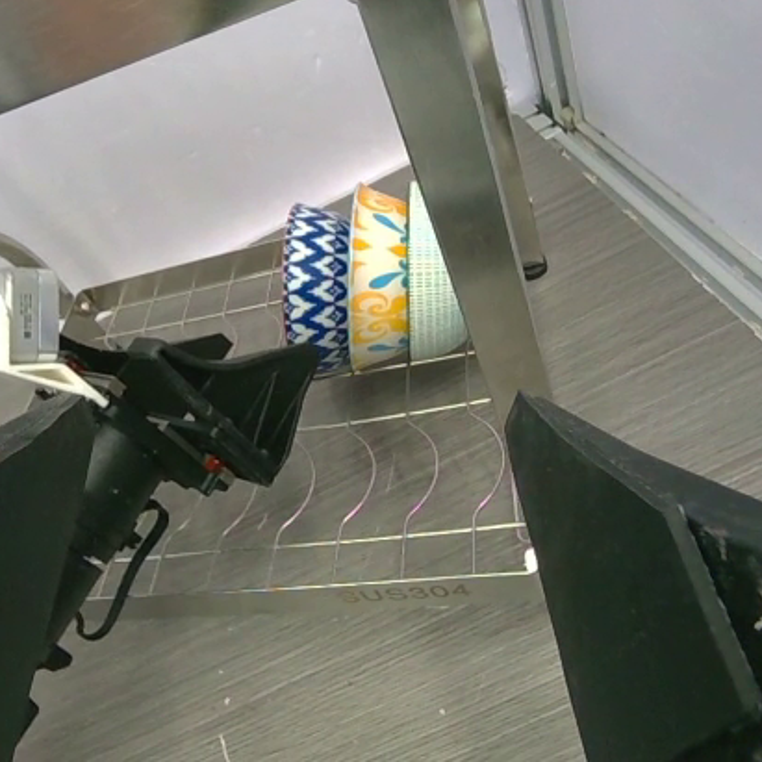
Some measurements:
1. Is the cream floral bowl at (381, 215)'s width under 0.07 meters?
yes
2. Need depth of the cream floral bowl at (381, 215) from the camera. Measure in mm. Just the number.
425
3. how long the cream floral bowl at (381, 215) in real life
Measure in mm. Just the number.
102
